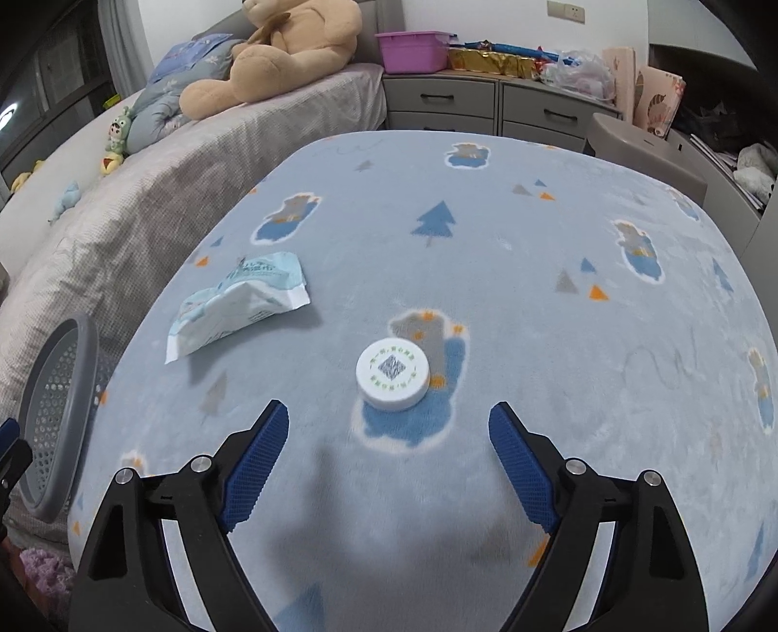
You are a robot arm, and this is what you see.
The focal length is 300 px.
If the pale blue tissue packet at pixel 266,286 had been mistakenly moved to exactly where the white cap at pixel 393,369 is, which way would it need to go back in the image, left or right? left
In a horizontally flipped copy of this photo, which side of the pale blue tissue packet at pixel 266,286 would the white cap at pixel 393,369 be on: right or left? left
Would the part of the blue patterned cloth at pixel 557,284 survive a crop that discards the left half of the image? yes
